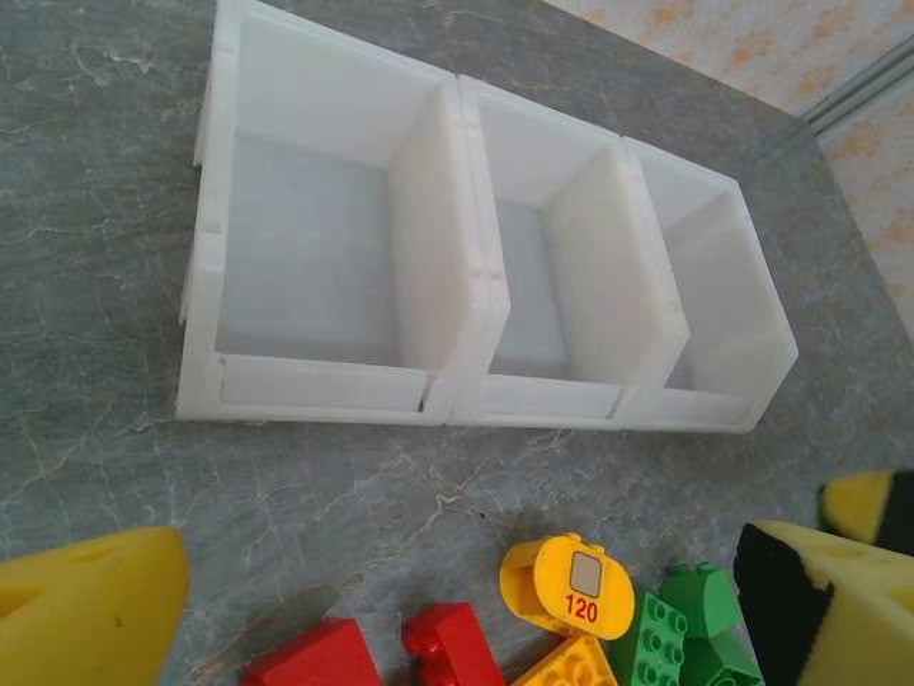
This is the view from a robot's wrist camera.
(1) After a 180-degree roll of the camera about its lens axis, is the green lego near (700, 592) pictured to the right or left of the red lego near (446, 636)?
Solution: Left.
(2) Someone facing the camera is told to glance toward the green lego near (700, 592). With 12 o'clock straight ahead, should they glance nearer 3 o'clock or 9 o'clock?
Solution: 9 o'clock.
